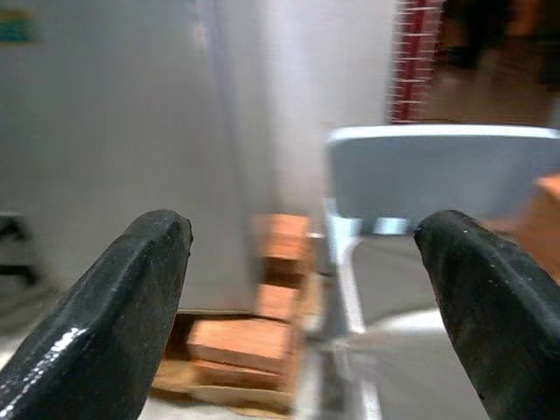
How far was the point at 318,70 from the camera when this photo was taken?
893 millimetres

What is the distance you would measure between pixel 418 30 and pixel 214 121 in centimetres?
55.2

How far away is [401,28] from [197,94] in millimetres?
556

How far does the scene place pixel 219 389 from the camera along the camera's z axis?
2.695 ft

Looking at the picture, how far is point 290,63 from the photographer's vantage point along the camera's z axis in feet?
2.924

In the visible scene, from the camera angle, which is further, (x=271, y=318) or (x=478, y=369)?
(x=271, y=318)

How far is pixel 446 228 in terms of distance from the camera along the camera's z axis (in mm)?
88

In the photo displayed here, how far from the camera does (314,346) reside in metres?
0.960

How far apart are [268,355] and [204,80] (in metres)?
0.565

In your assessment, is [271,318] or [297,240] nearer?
[271,318]

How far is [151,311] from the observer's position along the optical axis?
0.244 feet

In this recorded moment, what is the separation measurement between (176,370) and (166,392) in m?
0.056

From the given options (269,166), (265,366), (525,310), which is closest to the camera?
(525,310)

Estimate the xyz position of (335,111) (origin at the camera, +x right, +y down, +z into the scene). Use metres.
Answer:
(0.151, -0.251, 0.946)

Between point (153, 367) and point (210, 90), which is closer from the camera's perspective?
point (153, 367)

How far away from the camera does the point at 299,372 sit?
2.966 feet

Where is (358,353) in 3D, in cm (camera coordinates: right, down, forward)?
(10.6, 19.8, 47.0)

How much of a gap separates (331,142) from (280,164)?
493 mm

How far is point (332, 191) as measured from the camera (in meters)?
0.642

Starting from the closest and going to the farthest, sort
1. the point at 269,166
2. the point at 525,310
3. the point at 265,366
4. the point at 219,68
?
the point at 525,310 < the point at 219,68 < the point at 265,366 < the point at 269,166

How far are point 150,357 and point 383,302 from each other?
0.553m

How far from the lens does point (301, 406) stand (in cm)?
83.9

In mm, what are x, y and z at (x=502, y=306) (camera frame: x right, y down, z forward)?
(42, 19, 66)
